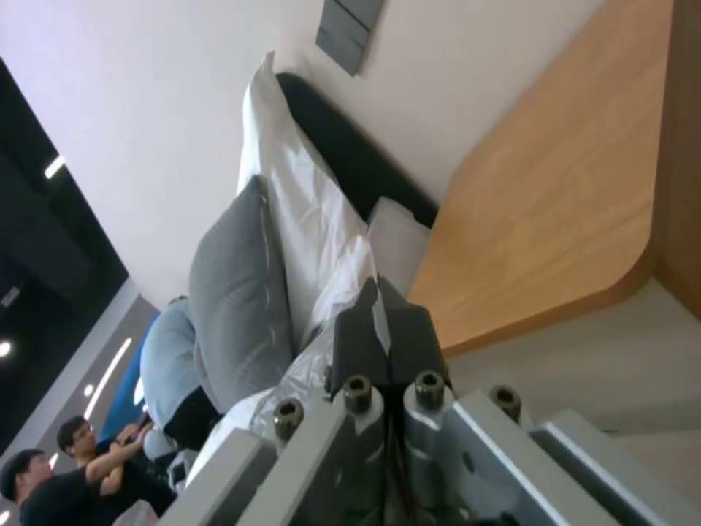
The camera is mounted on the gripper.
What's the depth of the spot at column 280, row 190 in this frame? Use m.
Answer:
Roughly 0.731 m.
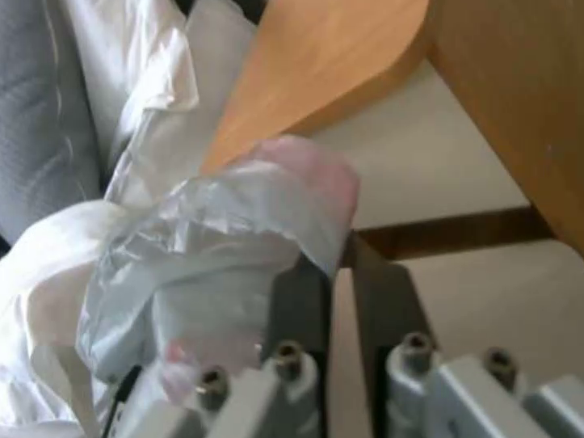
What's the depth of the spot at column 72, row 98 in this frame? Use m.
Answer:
Roughly 0.669 m.
